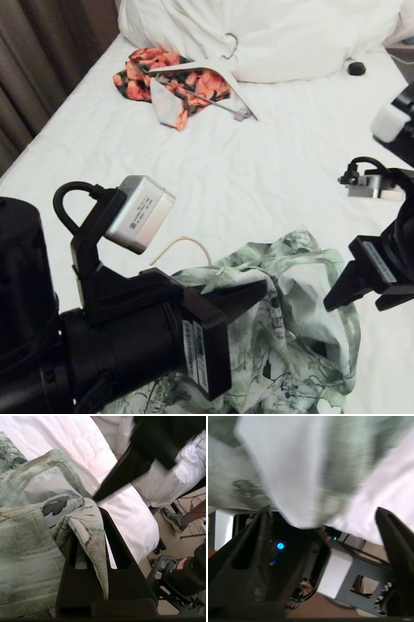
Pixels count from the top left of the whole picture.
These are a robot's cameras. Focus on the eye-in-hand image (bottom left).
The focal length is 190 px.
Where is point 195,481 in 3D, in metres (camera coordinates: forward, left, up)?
(1.164, -0.522, 0.216)

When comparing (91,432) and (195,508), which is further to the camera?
(195,508)

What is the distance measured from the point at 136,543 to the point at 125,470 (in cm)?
37.3

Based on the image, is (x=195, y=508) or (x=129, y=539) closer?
(x=129, y=539)

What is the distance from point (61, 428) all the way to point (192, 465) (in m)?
0.857

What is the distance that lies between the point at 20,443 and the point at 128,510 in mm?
311

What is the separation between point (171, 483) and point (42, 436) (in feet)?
2.660

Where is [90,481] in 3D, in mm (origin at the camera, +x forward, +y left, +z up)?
(446, 33, 90)

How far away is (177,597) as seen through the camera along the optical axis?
20.45 inches

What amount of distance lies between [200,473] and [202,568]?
2.856 feet

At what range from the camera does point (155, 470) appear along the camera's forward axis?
105.8cm

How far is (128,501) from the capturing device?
527 mm

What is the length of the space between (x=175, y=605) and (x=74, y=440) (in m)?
0.497

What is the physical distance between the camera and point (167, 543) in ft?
5.756

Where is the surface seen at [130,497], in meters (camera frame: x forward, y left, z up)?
(0.542, -0.073, 0.060)

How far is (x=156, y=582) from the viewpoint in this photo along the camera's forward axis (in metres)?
0.524

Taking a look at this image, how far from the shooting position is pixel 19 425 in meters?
0.394

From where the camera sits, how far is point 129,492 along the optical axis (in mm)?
550

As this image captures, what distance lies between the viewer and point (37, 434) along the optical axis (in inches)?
16.12

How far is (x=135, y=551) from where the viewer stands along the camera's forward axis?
1.666ft
